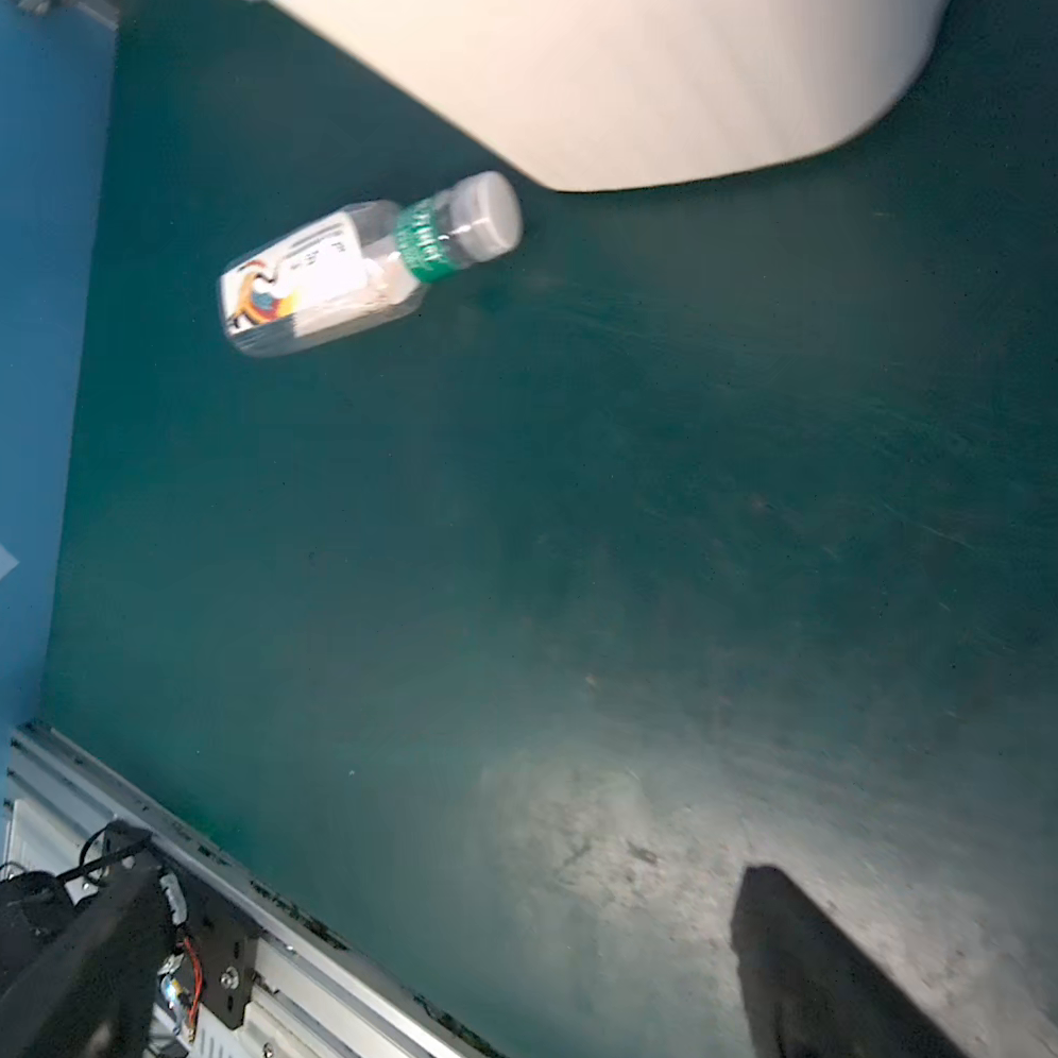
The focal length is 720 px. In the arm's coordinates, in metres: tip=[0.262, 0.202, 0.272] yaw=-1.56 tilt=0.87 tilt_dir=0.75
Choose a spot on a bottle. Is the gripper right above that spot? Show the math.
Bottle: at (347, 274)
Where the gripper would land: (816, 697)
Error right in the image ≈ -0.217 m
Error up in the image ≈ 0.213 m
Image right, in the arm's axes = (cos(yaw), sin(yaw)) = (cos(-1.56), sin(-1.56)) = (0.011, -1.000)
Image up, in the arm's axes = (-sin(yaw), cos(yaw)) = (1.000, 0.011)
Move = error right × image right + error up × image up = -0.217 × (0.011, -1.000) + 0.213 × (1.000, 0.011) = (0.211, 0.219) m
Goal = tip + move = (0.262, 0.202) + (0.211, 0.219) = (0.473, 0.421) m
Distance to move = √(0.211² + 0.219²) = 0.304 m
Lined up (within 0.02 m)? 0.304 ≥ 0.02, so no
